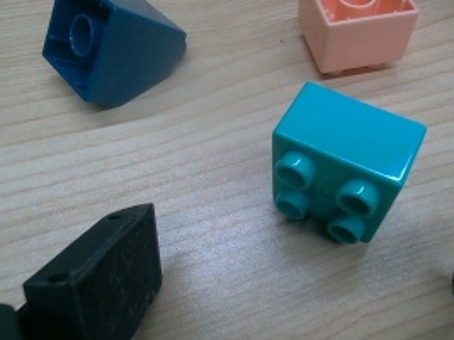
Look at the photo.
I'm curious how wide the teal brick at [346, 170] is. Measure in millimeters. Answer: 31 millimeters
